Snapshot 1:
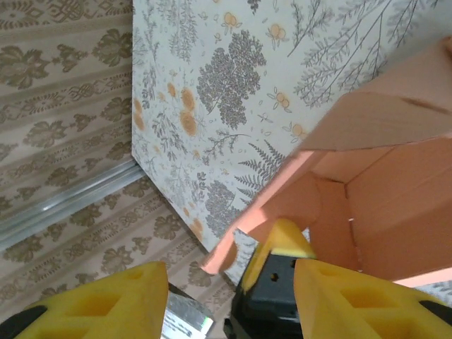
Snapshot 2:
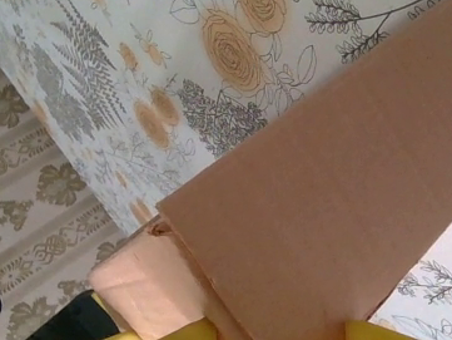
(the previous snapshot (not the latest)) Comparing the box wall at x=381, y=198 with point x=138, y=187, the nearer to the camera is the box wall at x=381, y=198.
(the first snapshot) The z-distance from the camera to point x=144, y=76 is 46 centimeters.
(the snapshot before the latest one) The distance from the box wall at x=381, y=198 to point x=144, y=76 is 40 centimeters.
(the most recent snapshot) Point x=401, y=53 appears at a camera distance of 11 centimeters.
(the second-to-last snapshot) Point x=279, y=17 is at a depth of 24 centimeters.
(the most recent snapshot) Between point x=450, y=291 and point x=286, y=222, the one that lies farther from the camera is point x=450, y=291.
